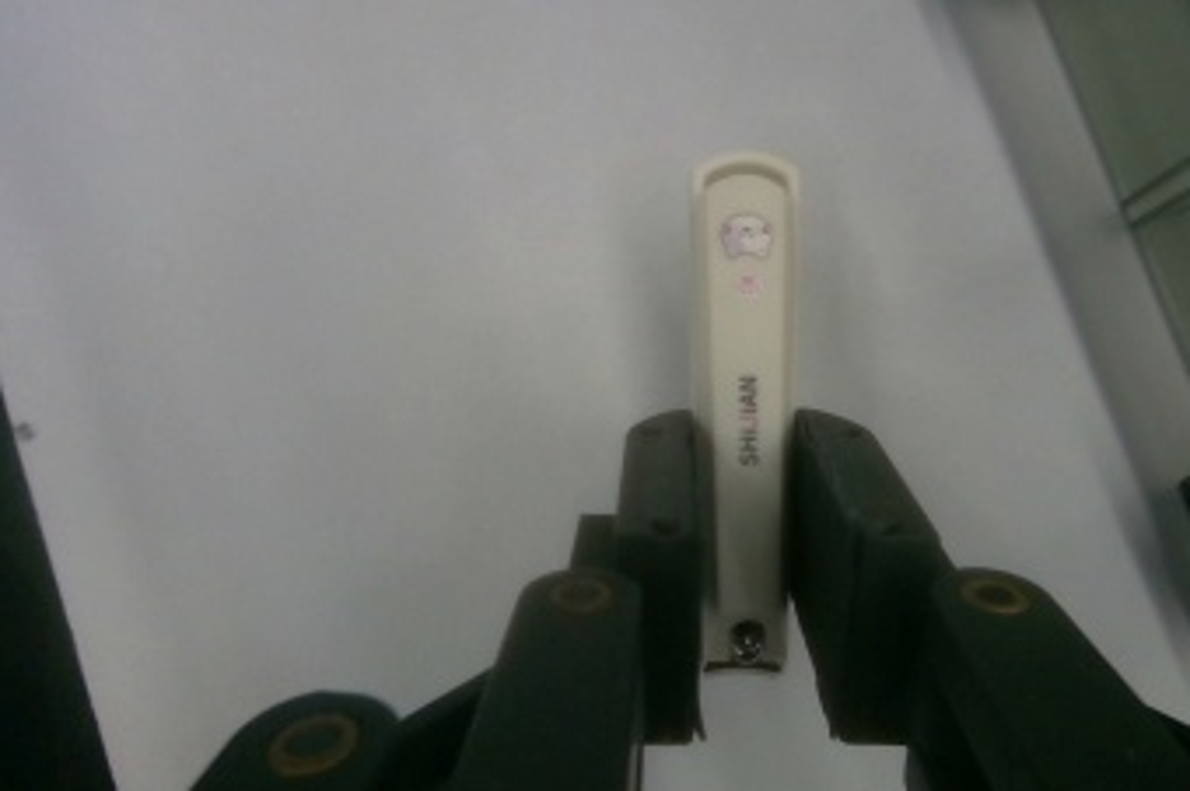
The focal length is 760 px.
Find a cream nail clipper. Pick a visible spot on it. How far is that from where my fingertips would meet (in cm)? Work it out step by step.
Where the fingertips would meet: pixel (730, 464), depth ≈ 11.2 cm
Cream nail clipper: pixel (743, 299), depth ≈ 8.6 cm
Ahead = object depth − fingertip depth = 8.6 − 11.2 = -2.6 cm
Right of the fingertips ≈ -0.1 cm
Down from the fingertips ≈ -2.0 cm
Straight-line distance = √(ahead² + right² + down²) = √((-2.6)² + (-0.1)² + (-2.0)²) = 3.3 cm
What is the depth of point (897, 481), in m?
0.080
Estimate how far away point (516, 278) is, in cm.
13.2
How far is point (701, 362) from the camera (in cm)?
8.9
